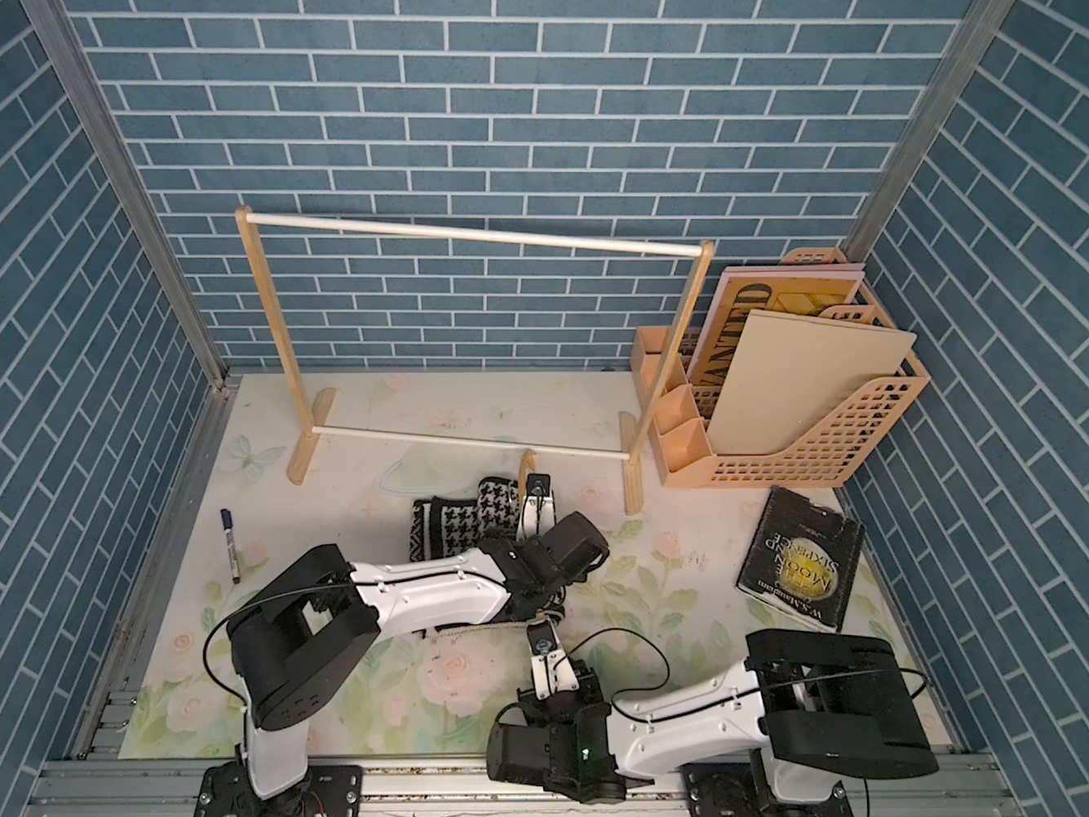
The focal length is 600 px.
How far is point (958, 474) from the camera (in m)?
0.834
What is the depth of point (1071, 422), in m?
0.676
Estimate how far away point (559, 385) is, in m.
1.216
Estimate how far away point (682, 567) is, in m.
0.960
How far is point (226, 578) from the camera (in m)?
0.948
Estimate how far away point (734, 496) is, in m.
1.042
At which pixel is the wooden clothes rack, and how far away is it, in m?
(315, 417), 1.120 m
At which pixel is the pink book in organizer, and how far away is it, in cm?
(741, 290), 96.9 cm
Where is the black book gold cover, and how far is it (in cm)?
(802, 556), 95.7 cm
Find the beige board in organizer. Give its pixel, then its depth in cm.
(792, 365), 92.8 cm
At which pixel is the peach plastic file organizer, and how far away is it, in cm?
(794, 386), 95.4 cm
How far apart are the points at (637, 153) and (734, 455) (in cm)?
51.2
